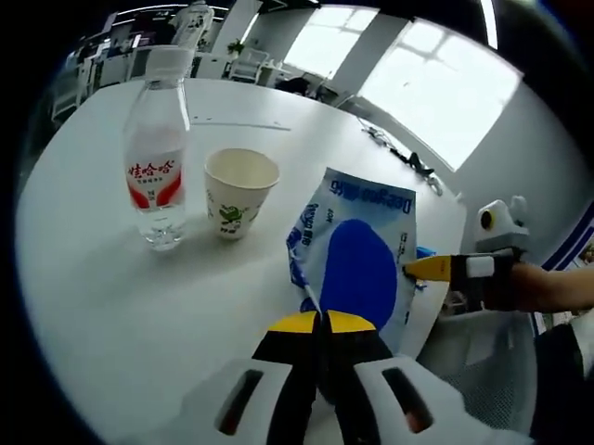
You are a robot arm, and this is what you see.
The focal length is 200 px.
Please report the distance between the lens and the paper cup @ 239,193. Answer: ~15.2 centimetres
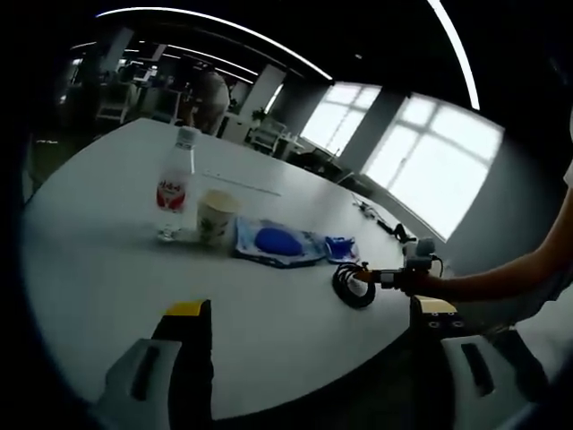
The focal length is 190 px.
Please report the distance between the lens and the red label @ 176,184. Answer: ~20.6 centimetres
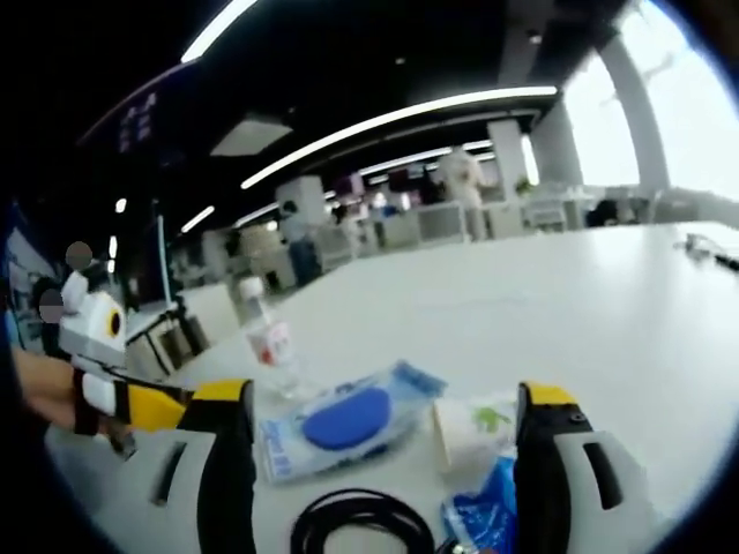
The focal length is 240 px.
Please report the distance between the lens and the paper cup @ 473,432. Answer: ~14.5 centimetres
